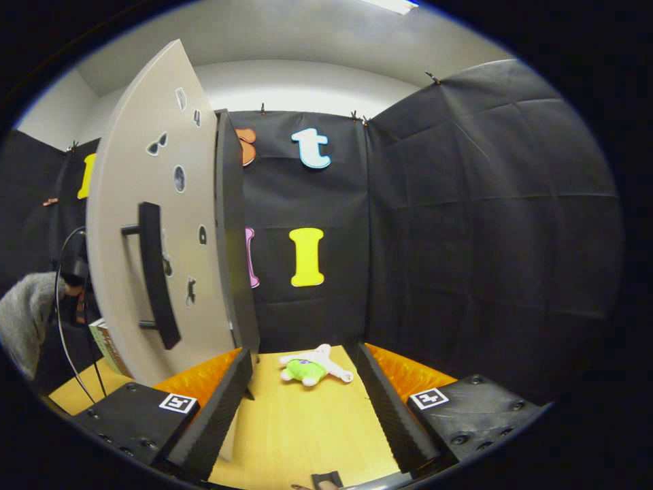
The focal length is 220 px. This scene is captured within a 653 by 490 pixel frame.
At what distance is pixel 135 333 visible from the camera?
0.117 m

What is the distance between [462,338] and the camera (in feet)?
1.995

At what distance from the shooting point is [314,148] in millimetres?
993

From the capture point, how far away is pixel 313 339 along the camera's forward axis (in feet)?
3.301

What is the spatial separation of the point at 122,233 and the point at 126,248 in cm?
1.6

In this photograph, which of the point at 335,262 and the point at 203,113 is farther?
the point at 335,262

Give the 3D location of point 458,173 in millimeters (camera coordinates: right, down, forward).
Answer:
(476, -285, 642)

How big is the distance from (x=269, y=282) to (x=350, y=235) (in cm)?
45.5

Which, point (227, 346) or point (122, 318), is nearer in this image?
point (122, 318)

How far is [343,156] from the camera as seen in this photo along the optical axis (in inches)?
41.00

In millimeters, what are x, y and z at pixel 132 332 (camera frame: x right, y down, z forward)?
(-158, 83, 113)

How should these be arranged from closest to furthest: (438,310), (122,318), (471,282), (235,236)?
1. (122,318)
2. (235,236)
3. (471,282)
4. (438,310)

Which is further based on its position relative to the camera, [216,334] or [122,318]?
[216,334]

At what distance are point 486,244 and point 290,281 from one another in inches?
31.83

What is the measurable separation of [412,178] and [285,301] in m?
0.831

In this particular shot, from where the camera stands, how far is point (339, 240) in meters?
1.033

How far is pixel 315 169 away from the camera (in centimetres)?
99.7

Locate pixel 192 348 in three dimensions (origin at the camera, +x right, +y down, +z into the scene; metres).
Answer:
(-0.178, 0.160, 0.226)

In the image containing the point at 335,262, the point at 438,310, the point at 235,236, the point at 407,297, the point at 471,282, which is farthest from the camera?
the point at 335,262

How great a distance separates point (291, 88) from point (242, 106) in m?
0.333

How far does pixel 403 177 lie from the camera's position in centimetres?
87.4

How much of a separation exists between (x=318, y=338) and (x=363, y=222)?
0.699m

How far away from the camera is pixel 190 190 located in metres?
0.286
